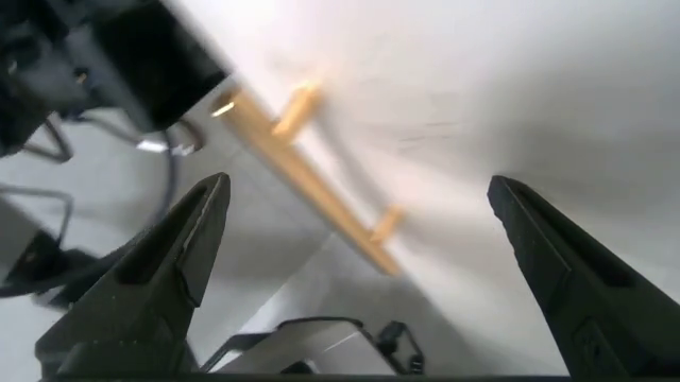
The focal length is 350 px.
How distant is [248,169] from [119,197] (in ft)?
0.823

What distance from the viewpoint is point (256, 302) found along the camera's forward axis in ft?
3.090

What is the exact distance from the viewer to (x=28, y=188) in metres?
0.606

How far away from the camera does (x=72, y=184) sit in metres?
0.619

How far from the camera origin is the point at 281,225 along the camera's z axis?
878 mm

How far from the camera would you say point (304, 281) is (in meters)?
0.910

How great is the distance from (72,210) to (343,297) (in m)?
0.576

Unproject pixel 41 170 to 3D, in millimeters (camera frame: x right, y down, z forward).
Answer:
(-506, -33, 595)

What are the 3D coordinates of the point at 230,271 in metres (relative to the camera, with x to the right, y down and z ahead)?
(-0.268, 0.202, 0.866)

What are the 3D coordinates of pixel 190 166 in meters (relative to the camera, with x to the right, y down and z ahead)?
(-0.301, -0.049, 0.714)

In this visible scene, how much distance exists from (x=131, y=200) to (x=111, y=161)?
8.5cm

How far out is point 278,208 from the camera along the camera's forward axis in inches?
33.66

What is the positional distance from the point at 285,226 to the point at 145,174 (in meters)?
0.345

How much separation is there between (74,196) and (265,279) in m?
0.469

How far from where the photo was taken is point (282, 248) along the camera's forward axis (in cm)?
91.2

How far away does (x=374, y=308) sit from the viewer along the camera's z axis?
762mm

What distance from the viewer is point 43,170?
59.5 centimetres
